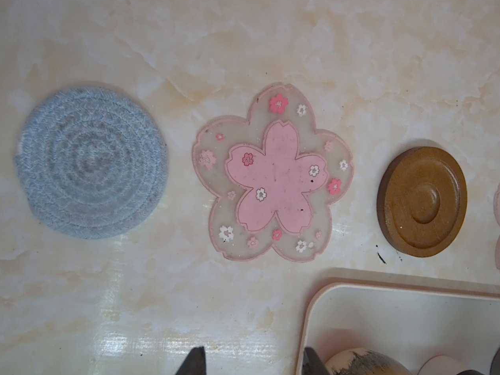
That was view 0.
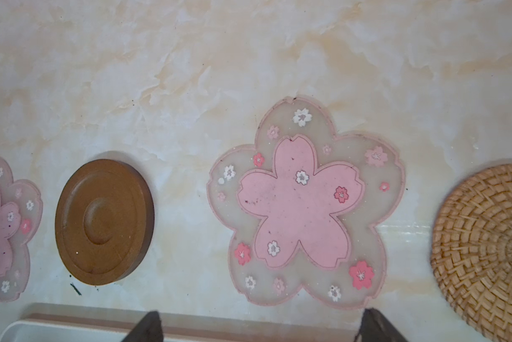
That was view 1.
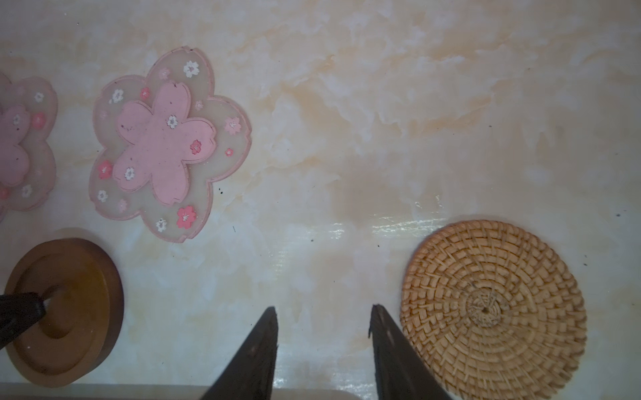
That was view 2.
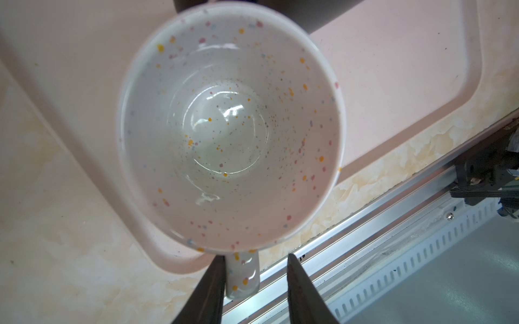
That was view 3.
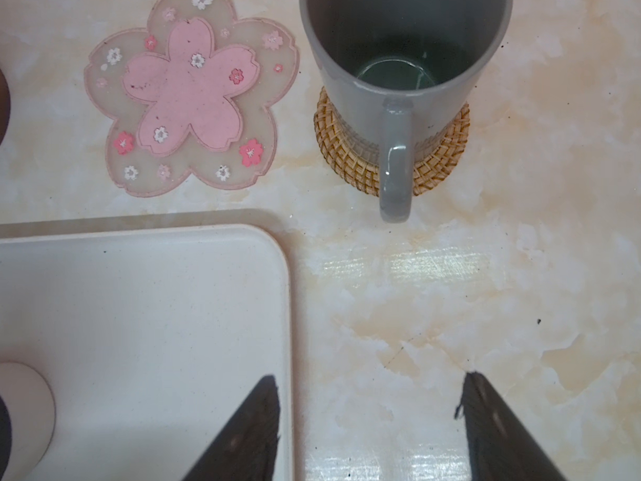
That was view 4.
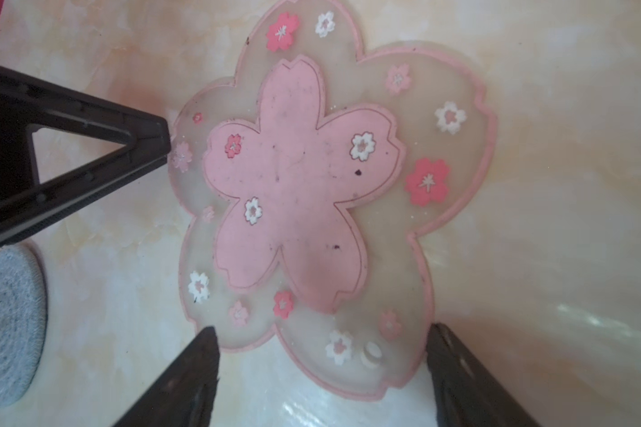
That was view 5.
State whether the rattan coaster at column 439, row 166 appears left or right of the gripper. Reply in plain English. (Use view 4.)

To grasp the rattan coaster at column 439, row 166, the jaws have to slide right.

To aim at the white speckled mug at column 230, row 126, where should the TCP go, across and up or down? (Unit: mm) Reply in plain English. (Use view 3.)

In the wrist camera view, aligning the jaws with the white speckled mug at column 230, row 126 takes a move of 18 millimetres left and 45 millimetres up.

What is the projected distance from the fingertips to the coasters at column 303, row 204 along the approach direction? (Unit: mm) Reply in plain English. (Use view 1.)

The forward distance from the fingertips along the gripper's pointing direction to the coasters at column 303, row 204 is 121 millimetres.

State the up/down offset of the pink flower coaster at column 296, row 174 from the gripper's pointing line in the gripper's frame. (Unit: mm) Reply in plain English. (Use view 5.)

In gripper coordinates, the vertical delta from the gripper's pointing axis to the pink flower coaster at column 296, row 174 is 28 millimetres up.

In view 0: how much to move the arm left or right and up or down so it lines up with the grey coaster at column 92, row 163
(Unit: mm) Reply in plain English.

For the TCP to aim directly at the grey coaster at column 92, row 163, the required in-plane correction is 121 millimetres left and 25 millimetres up.

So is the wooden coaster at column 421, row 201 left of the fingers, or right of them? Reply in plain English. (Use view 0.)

With respect to the fingers, the wooden coaster at column 421, row 201 is located on the right.

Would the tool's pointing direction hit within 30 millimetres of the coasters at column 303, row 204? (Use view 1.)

no

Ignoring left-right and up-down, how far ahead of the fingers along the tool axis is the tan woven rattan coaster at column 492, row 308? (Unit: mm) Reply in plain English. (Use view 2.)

For the fingertips to be even with the tan woven rattan coaster at column 492, row 308, the arm must advance 34 millimetres.

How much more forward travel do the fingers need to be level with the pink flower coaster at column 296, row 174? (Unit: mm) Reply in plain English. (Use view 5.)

The remaining forward travel before the fingers are even with the pink flower coaster at column 296, row 174 is 54 millimetres.

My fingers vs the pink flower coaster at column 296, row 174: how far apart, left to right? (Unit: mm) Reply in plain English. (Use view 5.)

Compared with the fingertips, the pink flower coaster at column 296, row 174 sits off to the side by 9 millimetres left.

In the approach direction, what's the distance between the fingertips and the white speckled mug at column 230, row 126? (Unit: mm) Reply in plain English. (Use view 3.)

In the gripper's forward direction, the gap from the tips to the white speckled mug at column 230, row 126 measures 76 millimetres.

